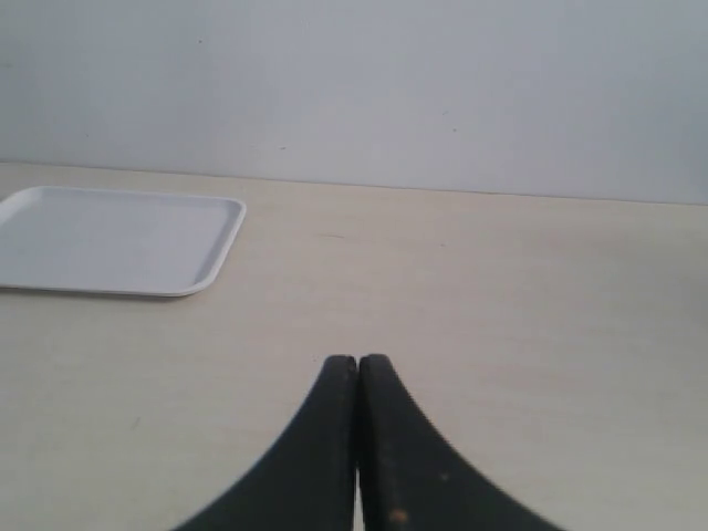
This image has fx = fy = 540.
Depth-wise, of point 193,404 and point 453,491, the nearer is point 453,491.
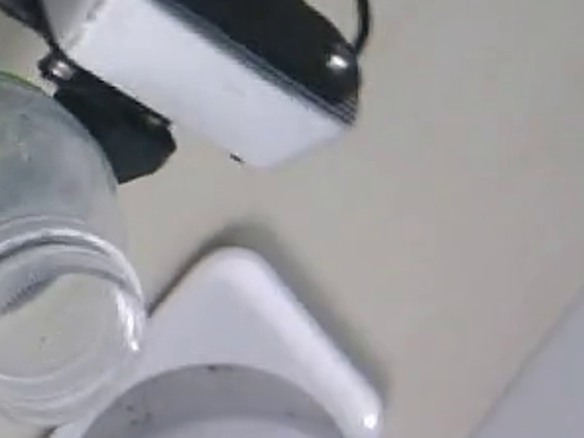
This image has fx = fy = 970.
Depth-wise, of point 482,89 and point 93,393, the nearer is point 93,393.
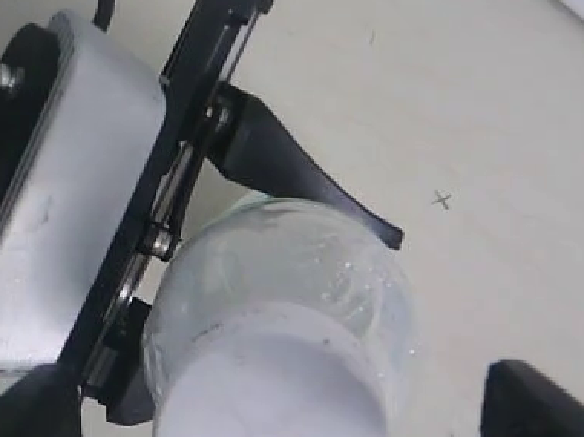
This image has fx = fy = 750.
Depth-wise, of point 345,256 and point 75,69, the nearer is point 75,69.
